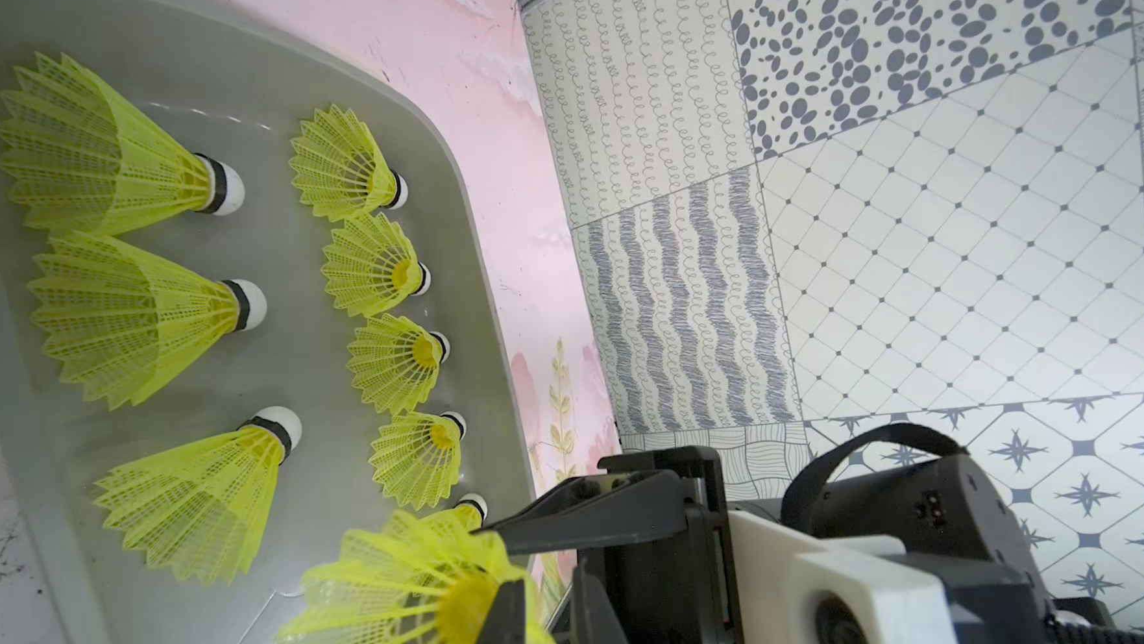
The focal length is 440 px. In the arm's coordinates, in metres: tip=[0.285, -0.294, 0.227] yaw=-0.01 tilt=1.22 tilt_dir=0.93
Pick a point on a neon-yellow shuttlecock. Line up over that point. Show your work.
Neon-yellow shuttlecock: pixel (132, 315)
Spot straight below the gripper: (156, 579)
Error right in the image ≈ -0.047 m
Error up in the image ≈ 0.094 m
Image right, in the arm's axes = (cos(yaw), sin(yaw)) = (cos(-0.01), sin(-0.01)) = (1.000, -0.010)
Image up, in the arm's axes = (-sin(yaw), cos(yaw)) = (0.010, 1.000)
Move = error right × image right + error up × image up = -0.047 × (1.000, -0.010) + 0.094 × (0.010, 1.000) = (-0.046, 0.094) m
Target = tip + move = (0.285, -0.294) + (-0.046, 0.094) = (0.239, -0.200) m
Length of the move = √((-0.046)² + 0.094²) = 0.105 m
Already lined up (within 0.02 m)? 0.105 ≥ 0.02, so no
